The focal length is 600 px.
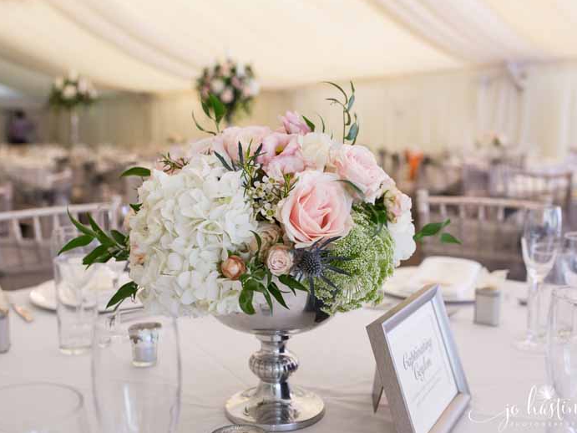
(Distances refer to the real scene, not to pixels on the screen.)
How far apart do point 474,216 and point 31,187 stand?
4648 mm

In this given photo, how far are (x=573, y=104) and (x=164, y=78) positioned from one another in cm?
835

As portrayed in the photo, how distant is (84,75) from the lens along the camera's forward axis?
13274mm

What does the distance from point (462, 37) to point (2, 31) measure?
25.3 feet

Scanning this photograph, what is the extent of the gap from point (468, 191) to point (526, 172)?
1817 millimetres

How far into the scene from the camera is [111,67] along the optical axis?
12.5 meters

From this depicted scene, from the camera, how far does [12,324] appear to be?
138cm

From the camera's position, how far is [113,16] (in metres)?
8.55

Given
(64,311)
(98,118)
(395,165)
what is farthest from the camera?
(98,118)

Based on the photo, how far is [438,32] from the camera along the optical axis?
8.24 meters

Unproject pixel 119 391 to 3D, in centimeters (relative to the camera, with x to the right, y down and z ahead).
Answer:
(-18, 18, 62)

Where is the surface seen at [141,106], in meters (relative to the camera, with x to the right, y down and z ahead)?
(-4.20, -3.14, 17.12)

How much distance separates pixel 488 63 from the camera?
10401mm

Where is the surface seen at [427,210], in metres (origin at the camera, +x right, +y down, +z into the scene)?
(0.55, -0.02, 2.41)

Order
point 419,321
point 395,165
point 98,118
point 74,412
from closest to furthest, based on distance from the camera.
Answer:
point 74,412 < point 419,321 < point 395,165 < point 98,118

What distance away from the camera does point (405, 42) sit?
9.42m

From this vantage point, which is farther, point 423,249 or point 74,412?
point 423,249

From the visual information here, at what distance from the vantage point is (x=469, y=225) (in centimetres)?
261

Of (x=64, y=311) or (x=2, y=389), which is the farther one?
(x=64, y=311)

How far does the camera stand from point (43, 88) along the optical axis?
52.7 feet

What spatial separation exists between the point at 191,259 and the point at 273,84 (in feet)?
40.8

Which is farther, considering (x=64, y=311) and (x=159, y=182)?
(x=64, y=311)

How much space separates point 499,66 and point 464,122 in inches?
46.7
